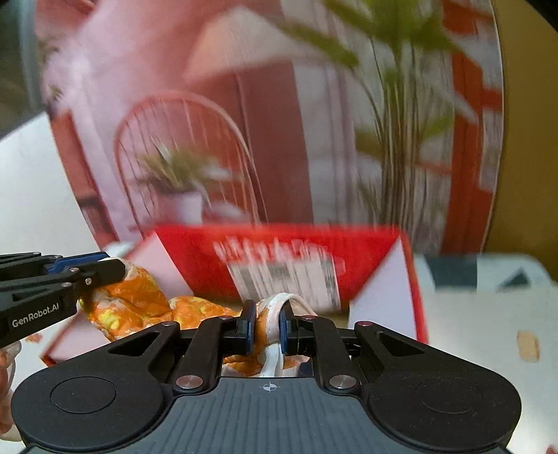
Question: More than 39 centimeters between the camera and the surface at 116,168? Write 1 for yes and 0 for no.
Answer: 1

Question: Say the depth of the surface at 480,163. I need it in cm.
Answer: Estimated at 34.2 centimeters.

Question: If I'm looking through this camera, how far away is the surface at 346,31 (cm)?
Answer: Roughly 30.5 centimeters.

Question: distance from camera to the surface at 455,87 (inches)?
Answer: Estimated at 11.4 inches.

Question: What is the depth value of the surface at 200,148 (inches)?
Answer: About 20.6 inches.

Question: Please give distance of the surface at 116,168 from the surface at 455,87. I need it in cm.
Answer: Just about 81.4 centimeters.

